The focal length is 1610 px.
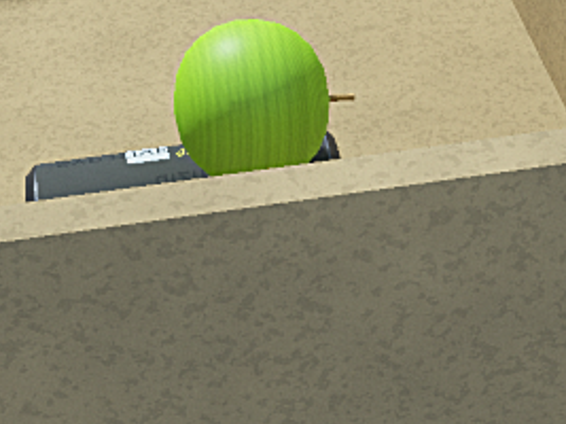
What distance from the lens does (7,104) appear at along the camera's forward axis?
770 millimetres

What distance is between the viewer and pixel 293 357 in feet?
1.26

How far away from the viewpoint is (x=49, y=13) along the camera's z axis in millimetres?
832

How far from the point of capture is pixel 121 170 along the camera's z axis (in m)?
0.61

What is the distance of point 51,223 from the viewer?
352 millimetres
